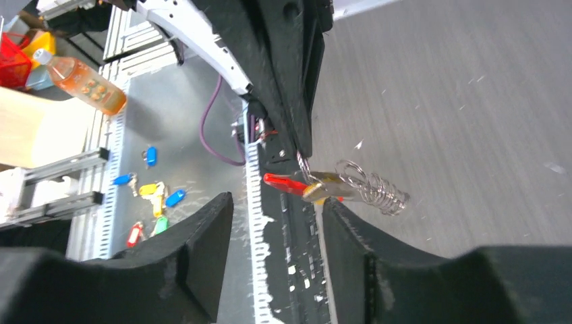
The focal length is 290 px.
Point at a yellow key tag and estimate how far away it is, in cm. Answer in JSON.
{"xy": [148, 189], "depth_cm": 65.6}
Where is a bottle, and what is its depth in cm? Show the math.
Pixel: (74, 77)
Endpoints: (69, 94), (88, 66)
Span in the image = √((88 − 69)² + (94 − 66)²) = 34 px
Real span ≈ 7.8 cm
Depth = focal length × real span ÷ span in the image = 290 × 7.8 ÷ 34 = 66.5 cm
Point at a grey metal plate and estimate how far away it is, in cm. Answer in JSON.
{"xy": [169, 92], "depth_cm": 74.8}
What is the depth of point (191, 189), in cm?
62.5
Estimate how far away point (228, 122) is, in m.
0.657
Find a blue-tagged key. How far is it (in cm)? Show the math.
Pixel: (177, 196)
Endpoints: (166, 205), (184, 191)
Span in the image = √((184 − 166)² + (205 − 191)²) = 23 px
Real span ≈ 4.9 cm
Depth = focal length × real span ÷ span in the image = 290 × 4.9 ÷ 23 = 61.8 cm
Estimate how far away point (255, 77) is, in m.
0.146
